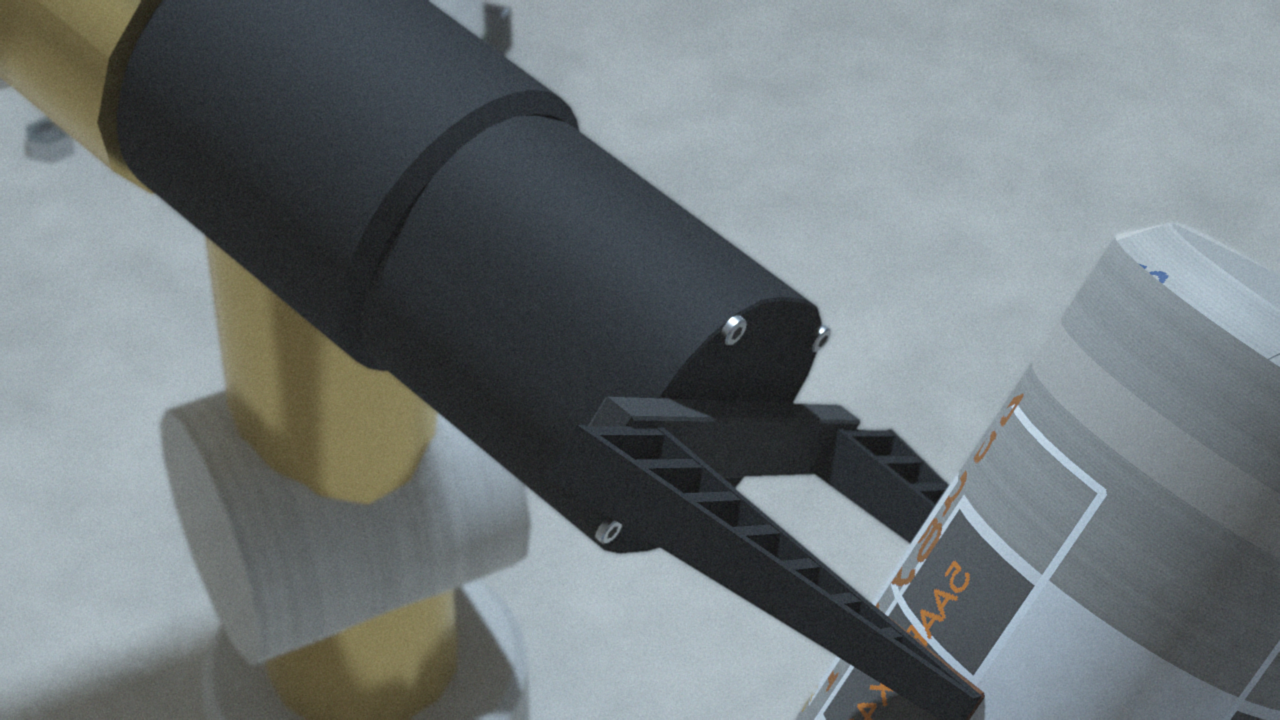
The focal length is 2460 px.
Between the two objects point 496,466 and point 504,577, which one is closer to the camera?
point 496,466

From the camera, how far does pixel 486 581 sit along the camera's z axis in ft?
2.912

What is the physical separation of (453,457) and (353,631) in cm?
6.8

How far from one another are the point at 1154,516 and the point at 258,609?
1.371ft

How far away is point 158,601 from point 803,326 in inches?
20.28

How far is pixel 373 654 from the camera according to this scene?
0.768 meters

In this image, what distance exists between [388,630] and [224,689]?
0.074 meters

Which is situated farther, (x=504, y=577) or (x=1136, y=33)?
(x=1136, y=33)

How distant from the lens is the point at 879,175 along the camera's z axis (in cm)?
107.0

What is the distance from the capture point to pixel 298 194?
41.8cm

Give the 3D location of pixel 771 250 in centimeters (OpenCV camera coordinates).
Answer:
(5.5, -4.6, 103.1)

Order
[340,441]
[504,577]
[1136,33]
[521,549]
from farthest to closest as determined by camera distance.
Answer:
[1136,33] → [504,577] → [521,549] → [340,441]

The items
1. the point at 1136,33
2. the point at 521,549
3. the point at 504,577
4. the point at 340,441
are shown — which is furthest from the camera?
the point at 1136,33

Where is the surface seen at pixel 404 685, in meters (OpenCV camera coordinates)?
(-0.075, 0.103, 0.782)

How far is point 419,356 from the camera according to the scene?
16.26 inches

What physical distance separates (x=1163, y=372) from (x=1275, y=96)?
806mm

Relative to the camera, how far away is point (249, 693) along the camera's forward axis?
2.631 ft

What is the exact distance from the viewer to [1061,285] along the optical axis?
101.3 cm

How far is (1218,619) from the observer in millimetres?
346

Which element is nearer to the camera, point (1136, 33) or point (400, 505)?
point (400, 505)

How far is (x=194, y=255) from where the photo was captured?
1031 millimetres

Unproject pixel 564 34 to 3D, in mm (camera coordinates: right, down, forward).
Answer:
(-35, -152, 1155)

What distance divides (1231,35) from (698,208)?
0.283 meters
